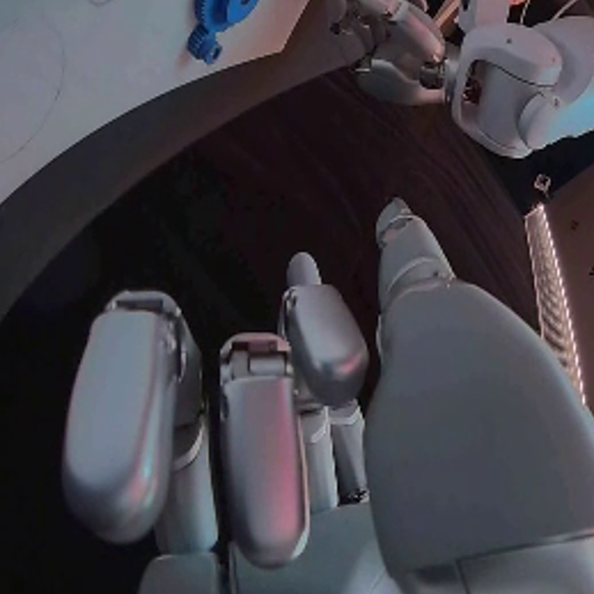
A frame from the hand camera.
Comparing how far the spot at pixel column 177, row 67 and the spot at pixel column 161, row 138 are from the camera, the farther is the spot at pixel column 161, row 138.
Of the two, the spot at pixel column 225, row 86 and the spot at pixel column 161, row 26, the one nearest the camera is the spot at pixel column 161, row 26.
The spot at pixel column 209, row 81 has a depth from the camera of 28.9 cm.
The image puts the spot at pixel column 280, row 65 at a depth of 39.7 cm.
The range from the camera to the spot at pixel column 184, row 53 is 21.7 cm.
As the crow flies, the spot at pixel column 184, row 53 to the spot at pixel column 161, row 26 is 4.3 cm.
